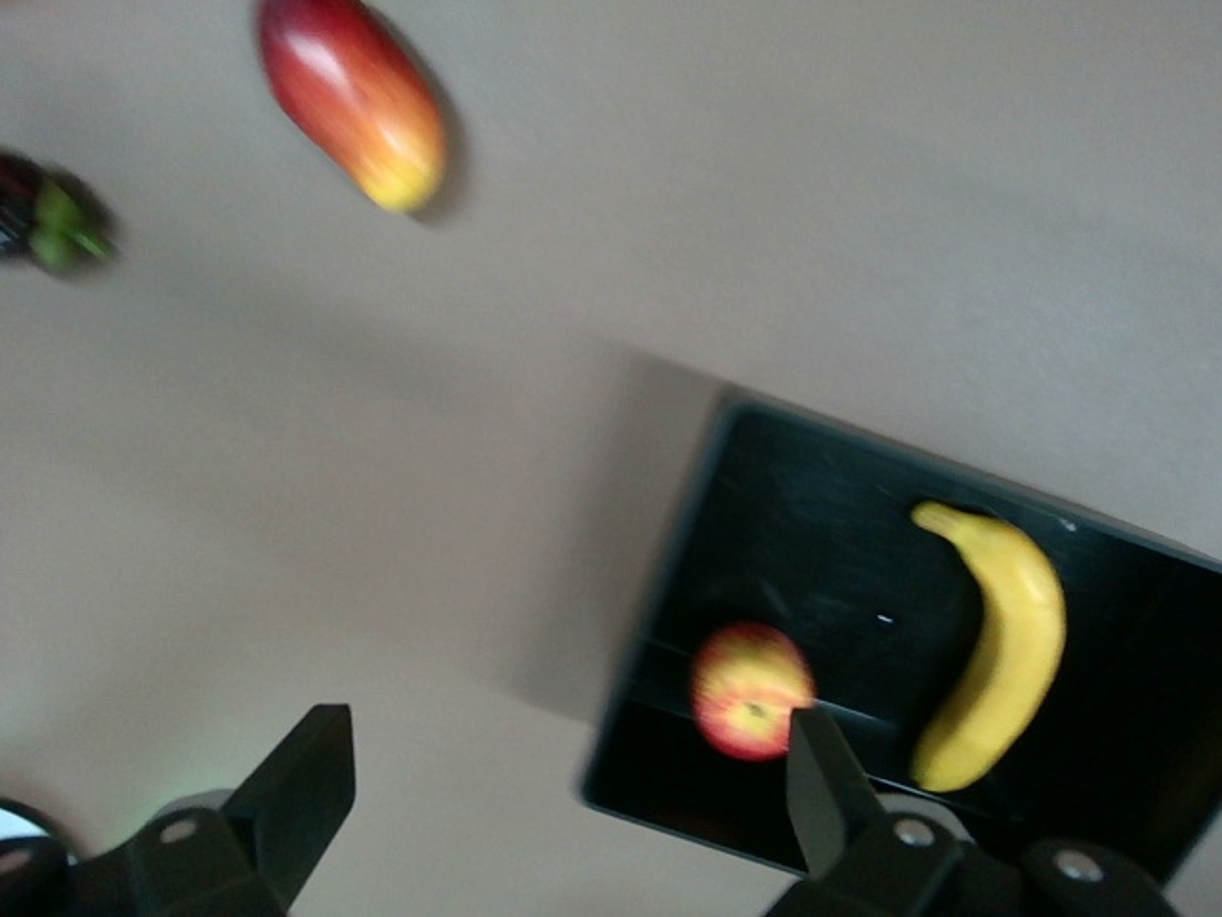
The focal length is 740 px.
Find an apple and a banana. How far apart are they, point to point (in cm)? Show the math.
Apple: pixel (753, 677), depth ≈ 41.8 cm
Banana: pixel (1007, 677), depth ≈ 43.3 cm
Difference in the image plane ≈ 15.3 cm
Depth difference = 43.3 - 41.8 = 1.5 cm
Distance = sqrt(difference in the image plane^2 + depth difference^2) = sqrt(15.3^2 + 1.5^2) = 15.4 cm
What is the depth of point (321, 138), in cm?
37.3
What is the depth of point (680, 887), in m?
0.543
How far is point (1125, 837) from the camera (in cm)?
44.1
